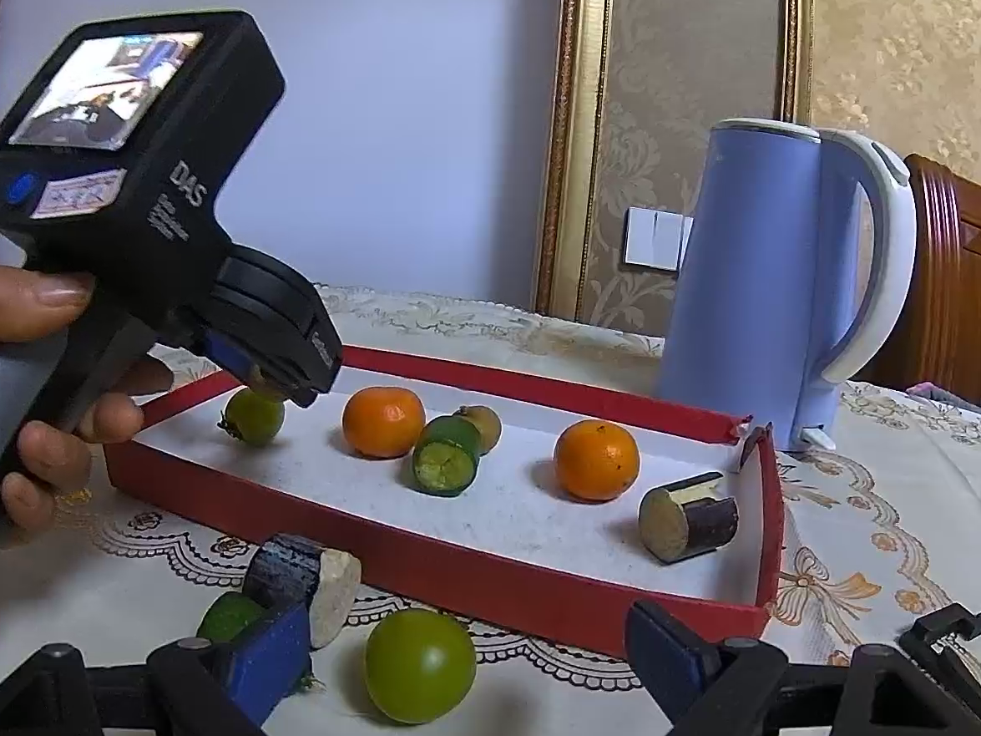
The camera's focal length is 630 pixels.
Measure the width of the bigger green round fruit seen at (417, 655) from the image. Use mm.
about 33mm

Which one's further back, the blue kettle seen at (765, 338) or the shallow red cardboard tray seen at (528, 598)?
the blue kettle

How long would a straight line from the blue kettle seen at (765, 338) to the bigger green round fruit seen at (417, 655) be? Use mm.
about 338mm

